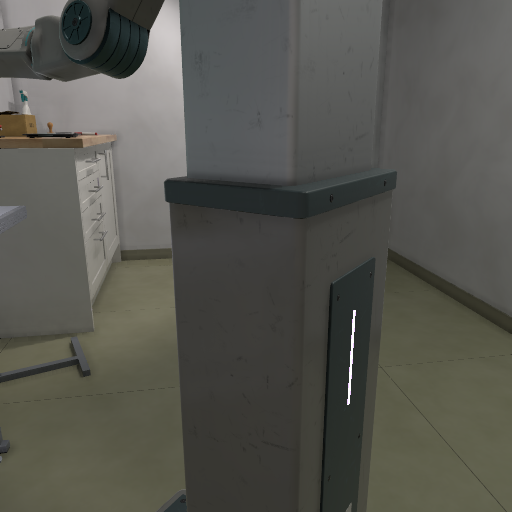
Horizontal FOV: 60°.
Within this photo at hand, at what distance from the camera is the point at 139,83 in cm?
302.1

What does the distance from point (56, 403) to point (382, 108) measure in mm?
2928

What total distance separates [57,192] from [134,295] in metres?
0.86

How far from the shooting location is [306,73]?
259 millimetres

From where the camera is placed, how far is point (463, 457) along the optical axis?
1.34m

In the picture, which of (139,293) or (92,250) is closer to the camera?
(92,250)

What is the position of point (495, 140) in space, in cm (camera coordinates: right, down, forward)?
(118.0, -56.9, 219.1)

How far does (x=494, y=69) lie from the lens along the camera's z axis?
217.5 cm

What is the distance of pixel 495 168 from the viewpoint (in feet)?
7.22

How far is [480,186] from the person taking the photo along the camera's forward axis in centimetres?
231.6

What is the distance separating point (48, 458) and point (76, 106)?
7.827ft

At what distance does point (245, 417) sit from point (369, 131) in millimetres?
237

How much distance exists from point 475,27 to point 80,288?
237.8cm

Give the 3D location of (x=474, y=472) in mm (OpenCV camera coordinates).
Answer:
(629, 623, 1280)

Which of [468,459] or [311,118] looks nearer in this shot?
[311,118]

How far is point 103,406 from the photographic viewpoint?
1.58 m

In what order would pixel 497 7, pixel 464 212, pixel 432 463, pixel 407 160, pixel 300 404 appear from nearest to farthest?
pixel 300 404 → pixel 432 463 → pixel 497 7 → pixel 464 212 → pixel 407 160

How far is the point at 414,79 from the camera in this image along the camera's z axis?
289.4 centimetres

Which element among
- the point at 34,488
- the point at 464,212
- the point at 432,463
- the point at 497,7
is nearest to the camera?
the point at 34,488

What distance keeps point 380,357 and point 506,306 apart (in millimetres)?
755

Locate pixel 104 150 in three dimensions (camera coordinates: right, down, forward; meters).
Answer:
(-0.865, -0.602, 2.540)

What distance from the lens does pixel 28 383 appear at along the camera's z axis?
67.95 inches
